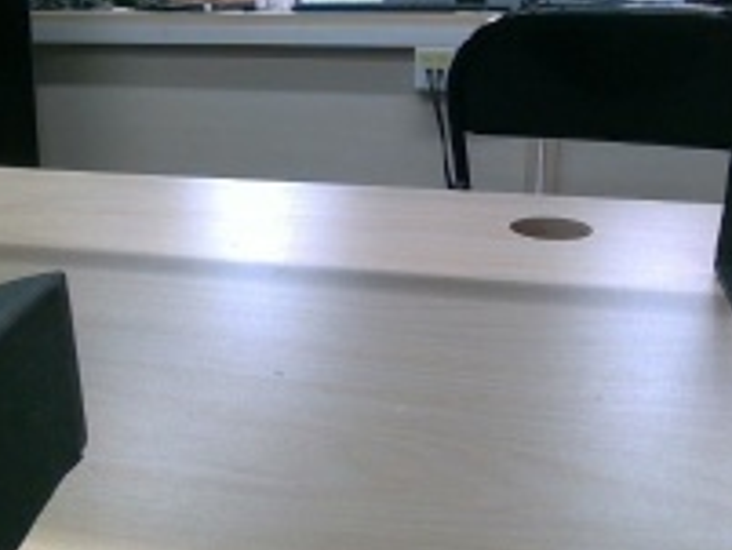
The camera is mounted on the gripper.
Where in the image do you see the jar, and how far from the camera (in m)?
jar not visible
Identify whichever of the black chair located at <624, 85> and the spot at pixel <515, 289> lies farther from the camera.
black chair located at <624, 85>
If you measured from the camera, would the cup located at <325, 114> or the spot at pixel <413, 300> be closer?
not in view
